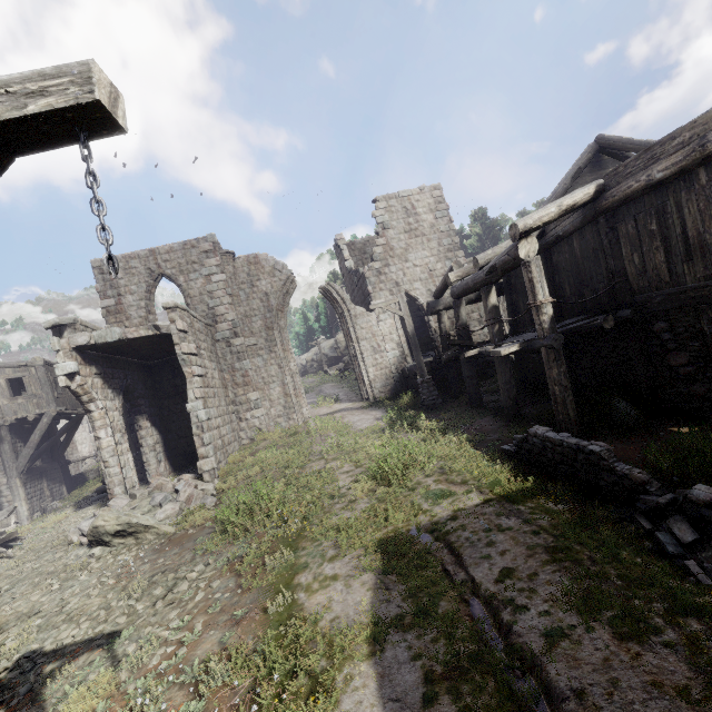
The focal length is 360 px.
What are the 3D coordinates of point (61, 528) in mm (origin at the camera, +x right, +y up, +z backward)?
(-10726, -6306, -12977)

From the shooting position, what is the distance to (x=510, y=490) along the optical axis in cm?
626

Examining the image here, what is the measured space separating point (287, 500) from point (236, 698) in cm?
489

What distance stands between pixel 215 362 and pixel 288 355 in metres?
3.63

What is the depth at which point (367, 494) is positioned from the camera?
25.6 feet

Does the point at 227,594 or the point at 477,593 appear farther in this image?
the point at 227,594

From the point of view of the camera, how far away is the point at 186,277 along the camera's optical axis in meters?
17.9

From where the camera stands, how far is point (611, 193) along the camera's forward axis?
801cm

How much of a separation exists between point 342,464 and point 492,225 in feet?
173

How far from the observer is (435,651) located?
3613 millimetres

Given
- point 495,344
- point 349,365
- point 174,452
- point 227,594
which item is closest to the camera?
point 227,594

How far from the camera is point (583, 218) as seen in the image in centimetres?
888

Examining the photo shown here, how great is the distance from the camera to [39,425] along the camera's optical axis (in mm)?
18547

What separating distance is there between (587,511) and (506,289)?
31.5 feet

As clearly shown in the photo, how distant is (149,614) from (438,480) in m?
5.61

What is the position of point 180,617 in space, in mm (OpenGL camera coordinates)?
(-2694, -4028, -5473)

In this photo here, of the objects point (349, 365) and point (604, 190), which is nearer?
point (604, 190)

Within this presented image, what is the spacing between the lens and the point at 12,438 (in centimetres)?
1856

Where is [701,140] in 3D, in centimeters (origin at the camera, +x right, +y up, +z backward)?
(602, 375, -620)

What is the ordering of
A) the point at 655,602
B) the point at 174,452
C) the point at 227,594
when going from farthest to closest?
1. the point at 174,452
2. the point at 227,594
3. the point at 655,602

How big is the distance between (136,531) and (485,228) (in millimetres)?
57098

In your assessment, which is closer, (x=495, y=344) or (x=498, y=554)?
(x=498, y=554)

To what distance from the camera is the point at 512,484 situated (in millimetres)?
6422
